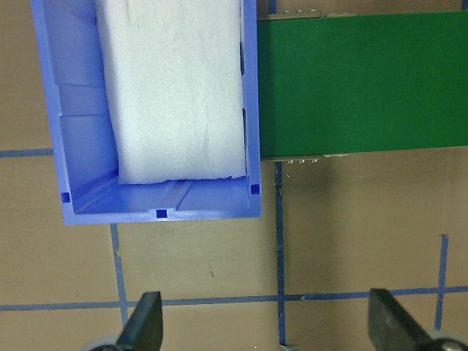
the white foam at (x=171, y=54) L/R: left
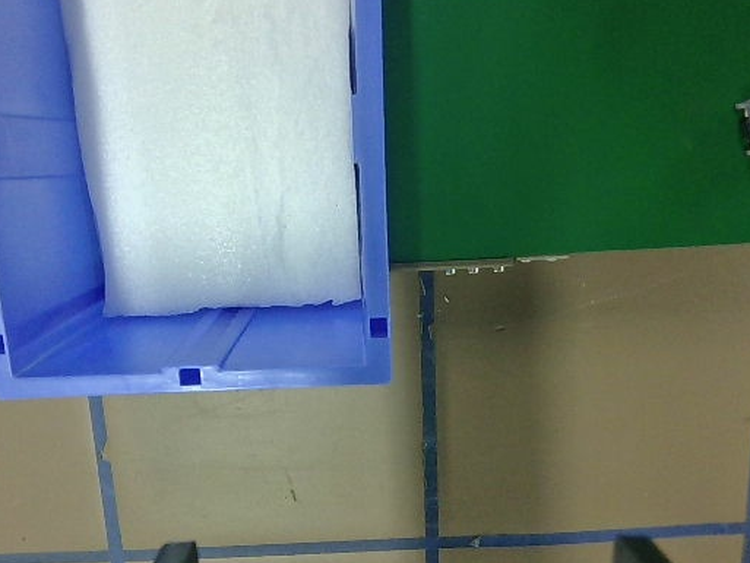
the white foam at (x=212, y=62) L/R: left
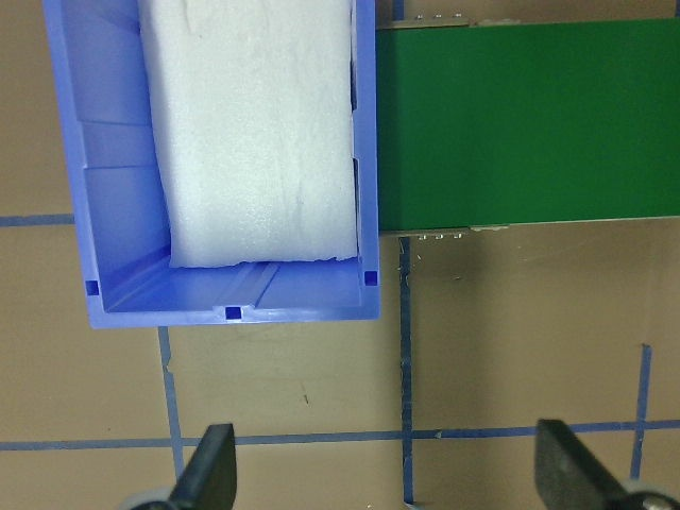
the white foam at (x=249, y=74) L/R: left
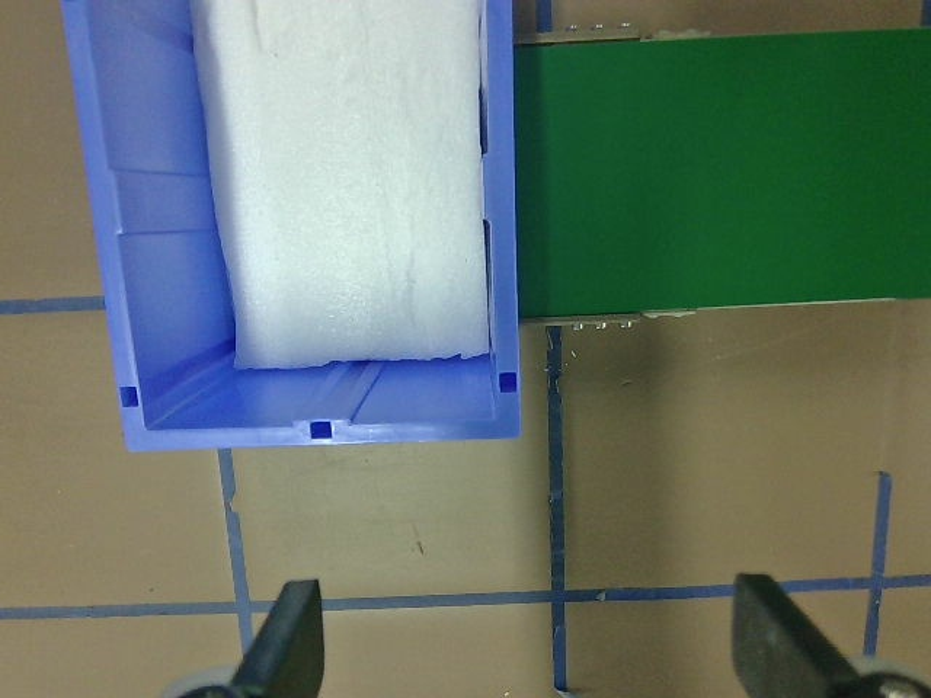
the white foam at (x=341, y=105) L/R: left
